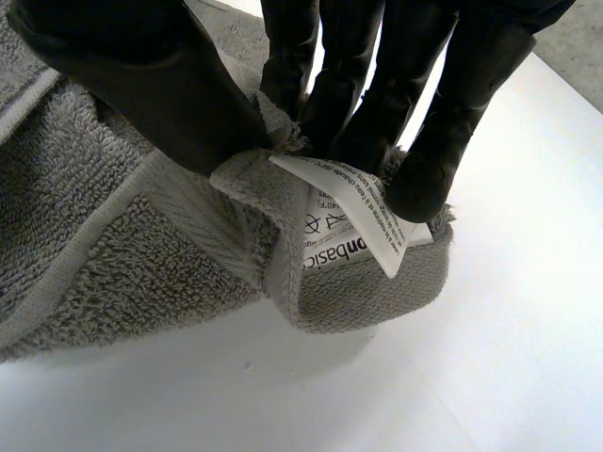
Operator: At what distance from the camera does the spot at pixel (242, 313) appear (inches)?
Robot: Looking through the camera, the spot at pixel (242, 313) is about 6.3 inches away.
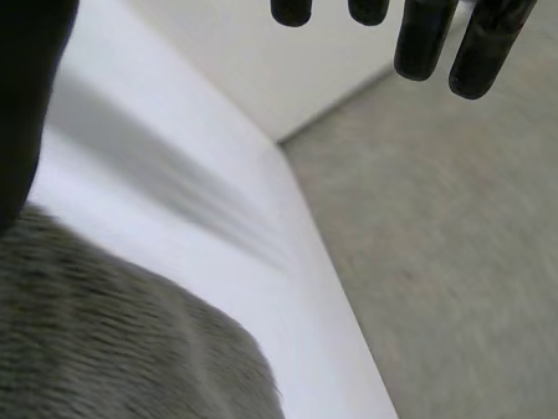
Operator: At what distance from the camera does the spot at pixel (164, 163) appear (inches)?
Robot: Looking through the camera, the spot at pixel (164, 163) is about 17.7 inches away.
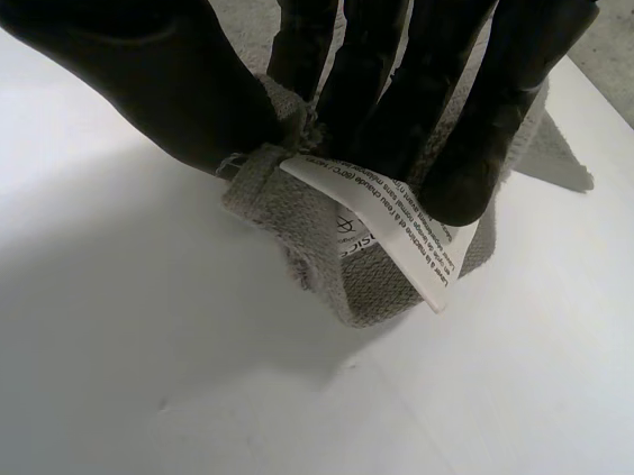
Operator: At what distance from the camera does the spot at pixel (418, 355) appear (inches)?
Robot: Looking through the camera, the spot at pixel (418, 355) is about 6.6 inches away.
